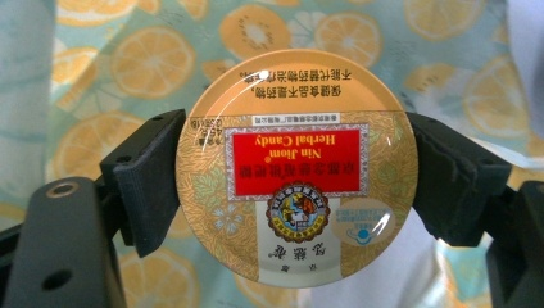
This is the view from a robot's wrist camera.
Q: When adding a border on one side to centre the fruit-print bag near (146, 60), which side gets the border, right or left?
A: left
Q: To get the fruit-print bag near (146, 60) centred in the shot as soon as possible, should the camera turn left or right?
A: left
